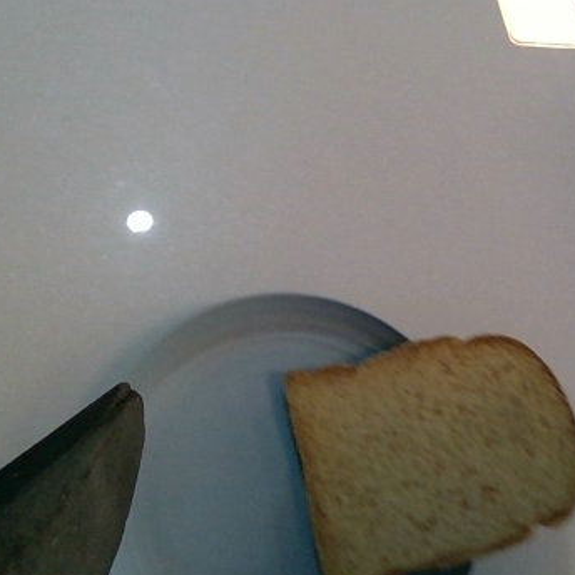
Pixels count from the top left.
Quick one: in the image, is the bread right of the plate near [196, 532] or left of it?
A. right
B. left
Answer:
A. right
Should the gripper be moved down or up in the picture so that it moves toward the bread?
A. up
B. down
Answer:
B. down
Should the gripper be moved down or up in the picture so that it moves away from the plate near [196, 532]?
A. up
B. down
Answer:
A. up
